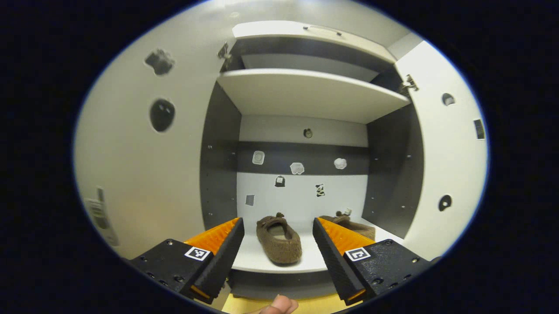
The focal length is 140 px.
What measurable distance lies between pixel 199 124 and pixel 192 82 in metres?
0.073

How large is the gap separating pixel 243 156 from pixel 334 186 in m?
0.316

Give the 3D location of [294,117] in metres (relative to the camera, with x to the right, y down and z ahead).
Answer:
(0.052, -0.153, 0.436)

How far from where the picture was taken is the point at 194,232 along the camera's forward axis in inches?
5.99

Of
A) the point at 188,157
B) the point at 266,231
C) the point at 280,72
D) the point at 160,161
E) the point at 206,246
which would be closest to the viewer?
the point at 206,246

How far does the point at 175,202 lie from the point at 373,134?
0.559 meters

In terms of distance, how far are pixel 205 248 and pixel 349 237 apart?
0.387ft

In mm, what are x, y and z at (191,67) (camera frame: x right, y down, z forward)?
(-115, -137, 116)

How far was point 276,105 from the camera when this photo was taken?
1.211 ft

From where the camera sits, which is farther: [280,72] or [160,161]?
[280,72]

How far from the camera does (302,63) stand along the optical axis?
34.1 centimetres

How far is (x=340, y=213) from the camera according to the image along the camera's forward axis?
0.345 meters

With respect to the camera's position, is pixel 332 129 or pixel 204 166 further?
pixel 332 129

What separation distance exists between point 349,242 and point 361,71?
20.57 inches

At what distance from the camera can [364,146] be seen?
437 mm

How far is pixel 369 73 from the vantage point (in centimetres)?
31.3

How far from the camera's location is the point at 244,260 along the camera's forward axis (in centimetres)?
21.9

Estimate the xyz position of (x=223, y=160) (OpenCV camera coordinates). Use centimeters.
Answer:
(-13.5, 0.4, 32.1)

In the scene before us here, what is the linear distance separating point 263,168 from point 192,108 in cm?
30.9

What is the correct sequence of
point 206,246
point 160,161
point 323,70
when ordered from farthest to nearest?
1. point 323,70
2. point 160,161
3. point 206,246

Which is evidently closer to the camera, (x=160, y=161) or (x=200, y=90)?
(x=160, y=161)

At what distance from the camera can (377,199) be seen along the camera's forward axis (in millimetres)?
360

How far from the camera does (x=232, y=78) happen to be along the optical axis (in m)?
0.236
